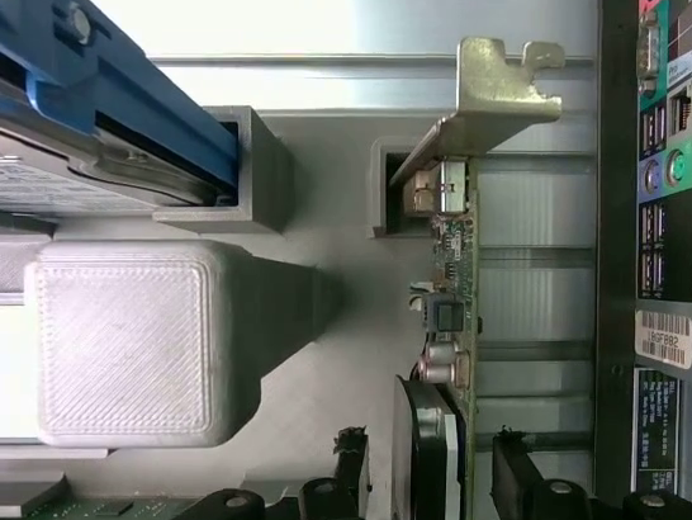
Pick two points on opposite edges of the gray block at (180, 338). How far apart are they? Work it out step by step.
Actual span ~ 2.8 cm
Opposite edges: (179, 240), (182, 447)
Span in the image = sqrt((182 - 179)**2 + (447 - 240)**2) = 207 px
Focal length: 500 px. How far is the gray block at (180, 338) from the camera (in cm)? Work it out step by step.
Distance = focal length * actual span / span in the image = 500 * 2.8 / 207 = 6.8 cm
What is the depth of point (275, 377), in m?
0.209
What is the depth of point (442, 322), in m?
0.137
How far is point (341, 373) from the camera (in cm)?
21.0
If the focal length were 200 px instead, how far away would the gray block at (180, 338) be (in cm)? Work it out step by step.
Distance = focal length * actual span / span in the image = 200 * 2.8 / 207 = 2.7 cm
